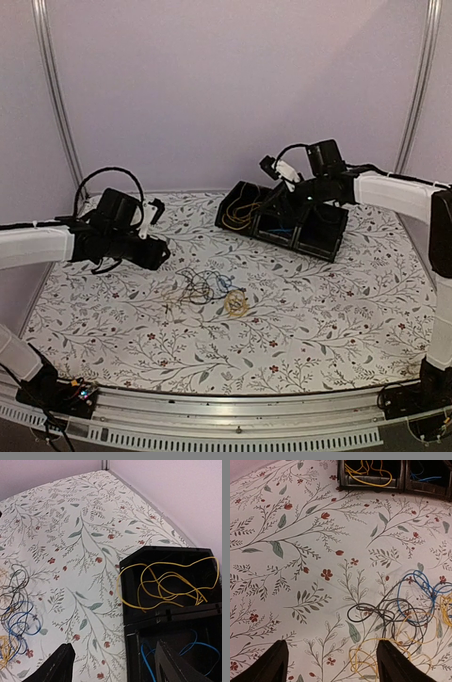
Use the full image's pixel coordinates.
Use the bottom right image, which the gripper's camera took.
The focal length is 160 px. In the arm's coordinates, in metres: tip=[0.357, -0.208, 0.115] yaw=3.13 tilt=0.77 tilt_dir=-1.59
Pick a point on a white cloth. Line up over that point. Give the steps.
White cloth: pixel (254, 575)
Going straight down, the gripper lands at: (332, 634)
Gap right in the picture ~ -0.121 m
Gap up in the picture ~ 0.084 m
Picture right, in the arm's axes = (cos(yaw), sin(yaw)) = (cos(3.13), sin(3.13)) = (-1.000, 0.012)
Picture up, in the arm's axes = (-sin(yaw), cos(yaw)) = (-0.012, -1.000)
Move = gap right * picture right + gap up * picture up = -0.121 * (-1.000, 0.012) + 0.084 * (-0.012, -1.000) = (0.120, -0.085) m
Target = tip + move = (0.357, -0.208) + (0.120, -0.085) = (0.477, -0.293) m
Distance to move = sqrt(0.120**2 + (-0.085)**2) = 0.147 m
Lined up before the move (within 0.02 m)? 0.147 >= 0.02, so no
